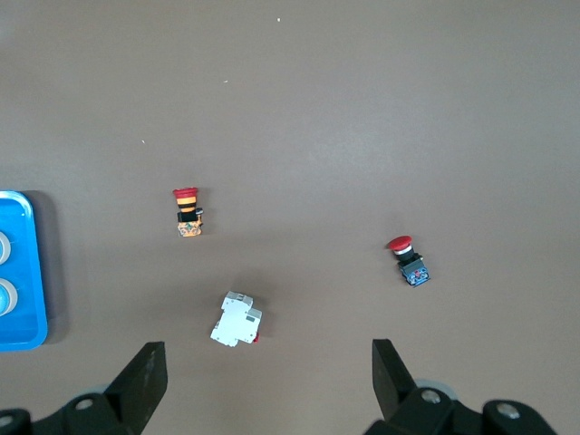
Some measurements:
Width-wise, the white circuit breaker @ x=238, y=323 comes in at 0.061 m.
